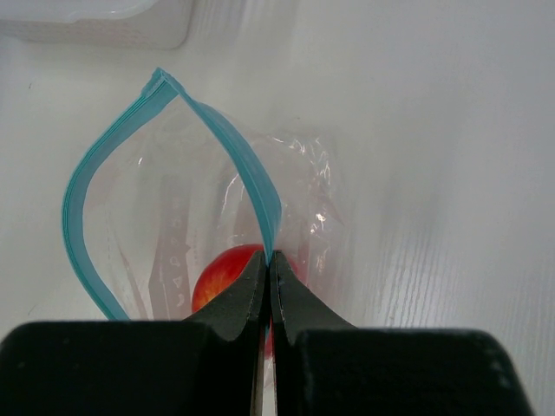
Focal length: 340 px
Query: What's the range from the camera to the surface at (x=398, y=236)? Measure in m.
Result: About 0.272 m.
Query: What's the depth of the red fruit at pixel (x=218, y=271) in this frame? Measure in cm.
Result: About 21.9 cm.
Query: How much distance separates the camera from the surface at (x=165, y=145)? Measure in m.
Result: About 0.304 m.
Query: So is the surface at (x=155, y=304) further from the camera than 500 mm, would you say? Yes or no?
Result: No.
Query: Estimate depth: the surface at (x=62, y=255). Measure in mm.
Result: About 310 mm.
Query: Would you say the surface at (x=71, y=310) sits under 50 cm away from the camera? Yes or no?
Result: Yes.
